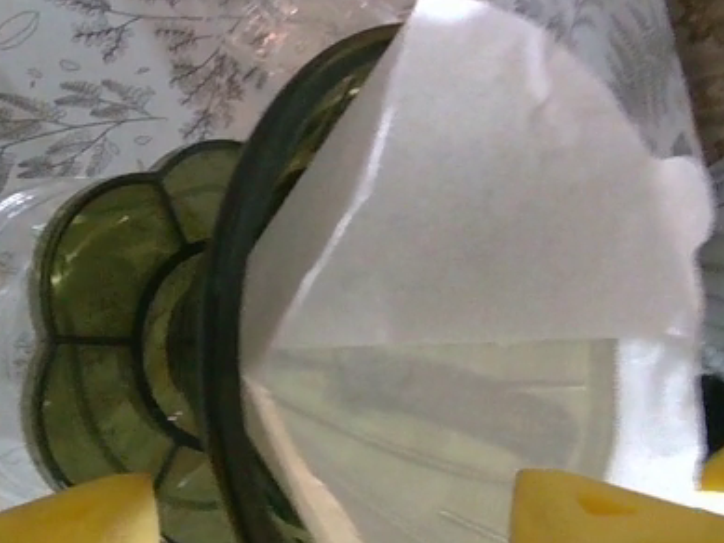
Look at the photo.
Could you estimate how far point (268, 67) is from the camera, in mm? ~314 millimetres
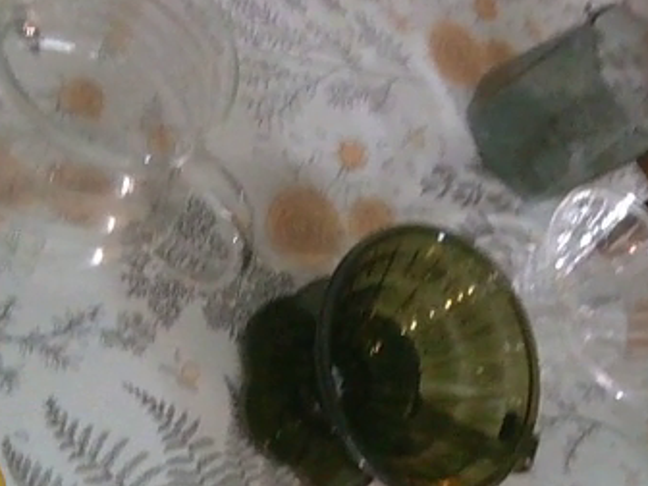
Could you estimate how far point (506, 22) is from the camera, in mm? ~501 millimetres
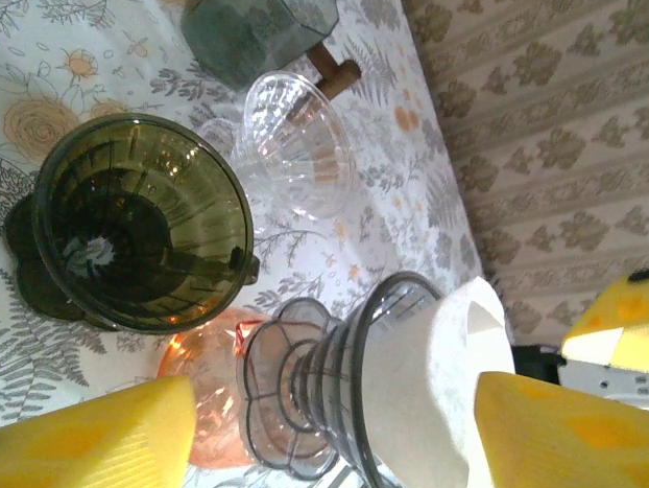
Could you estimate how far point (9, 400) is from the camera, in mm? ~201 millimetres
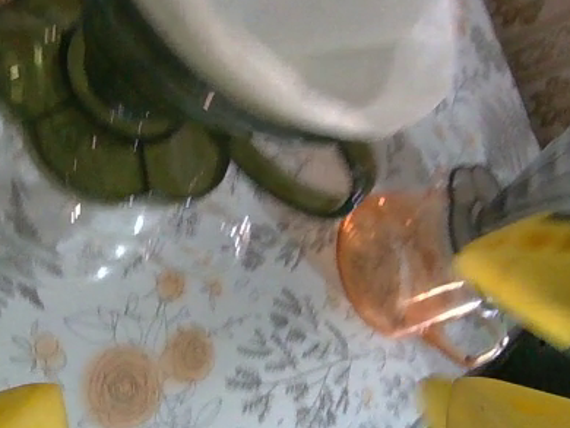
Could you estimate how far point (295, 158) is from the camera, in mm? ~394 millimetres
